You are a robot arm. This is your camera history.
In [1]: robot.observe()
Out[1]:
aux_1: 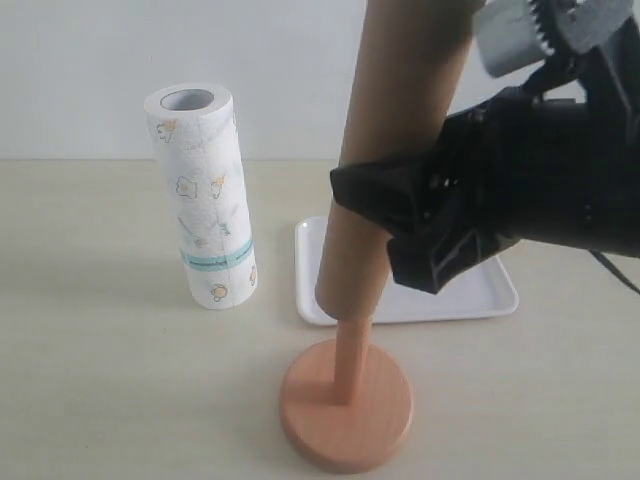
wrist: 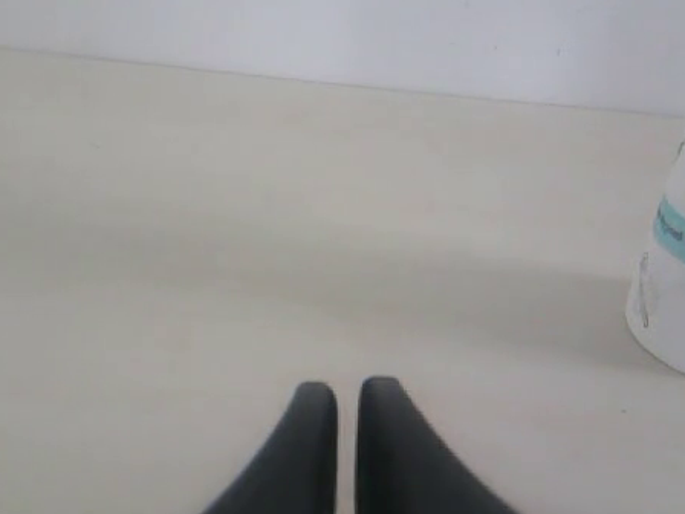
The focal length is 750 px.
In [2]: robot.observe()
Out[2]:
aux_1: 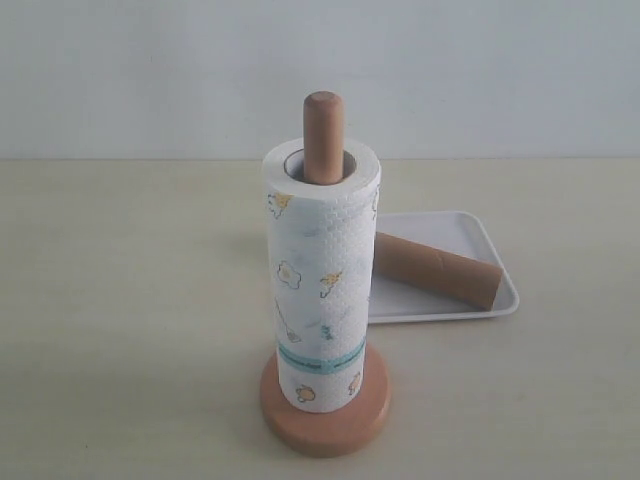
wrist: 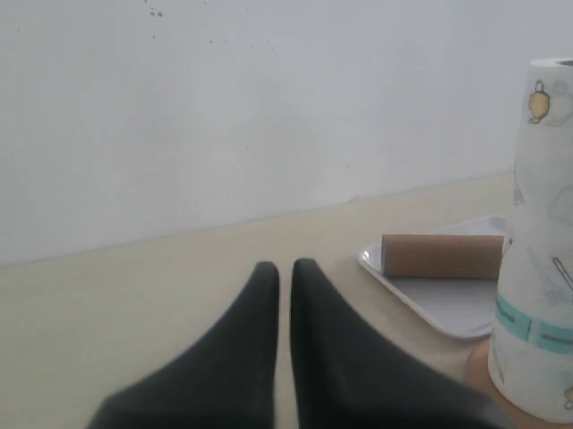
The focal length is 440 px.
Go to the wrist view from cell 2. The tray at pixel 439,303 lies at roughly 48.5 cm from the camera.
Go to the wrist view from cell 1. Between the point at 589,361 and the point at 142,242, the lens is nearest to the point at 589,361.
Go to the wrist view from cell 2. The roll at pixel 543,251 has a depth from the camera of 28.4 cm.
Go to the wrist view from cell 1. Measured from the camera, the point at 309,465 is 8.7 cm away.
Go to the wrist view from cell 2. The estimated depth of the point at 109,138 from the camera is 61.4 cm.
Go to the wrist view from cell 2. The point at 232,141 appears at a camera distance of 67.0 cm.
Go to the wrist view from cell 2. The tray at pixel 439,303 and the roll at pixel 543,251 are 21.8 cm apart.
